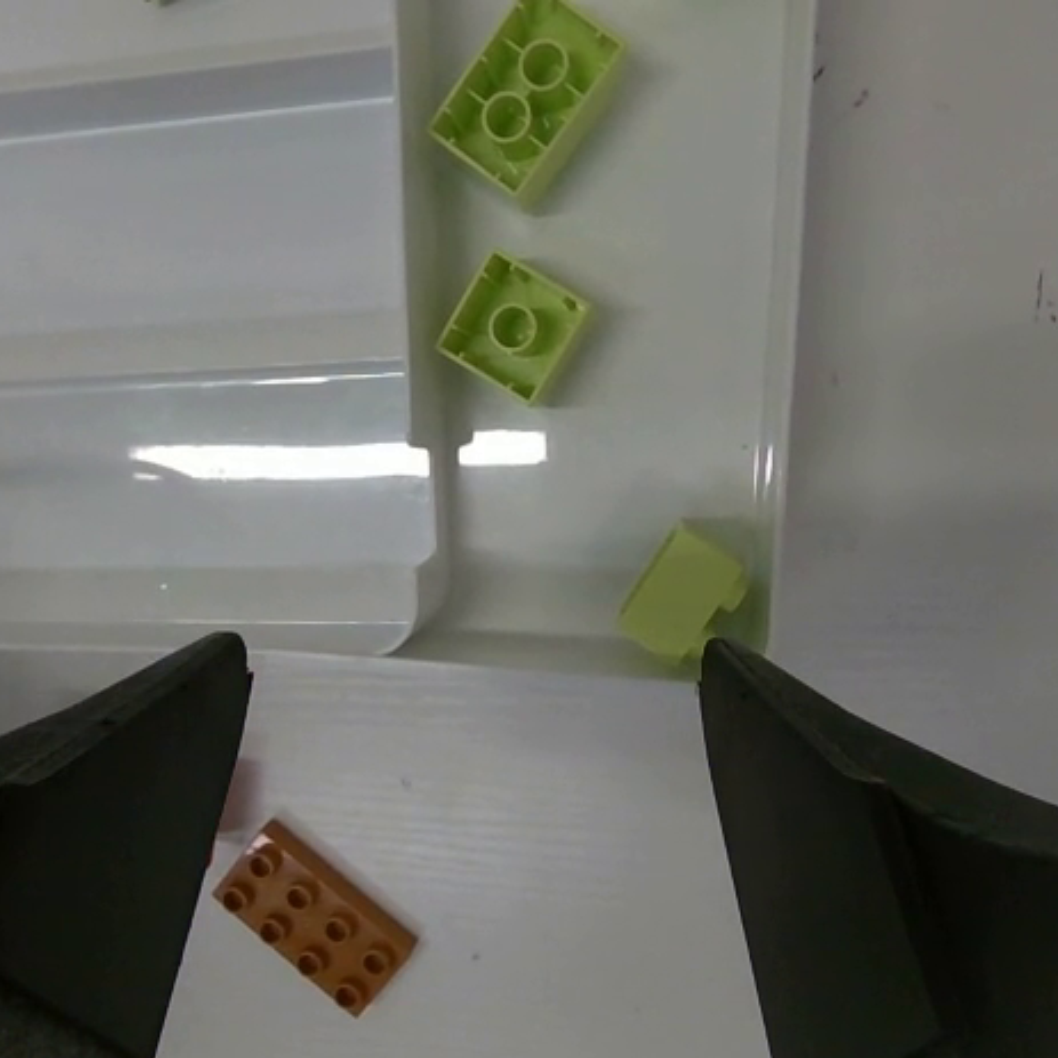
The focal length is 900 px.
Can you tell how far the orange-brown brick is from the camera, in mm?
Approx. 292 mm.
How wide do my fingers need to spread to hold the orange-brown brick, in mm?
Approx. 34 mm.
What's the end-to-end length of the orange-brown brick, in mm?
Approx. 62 mm.
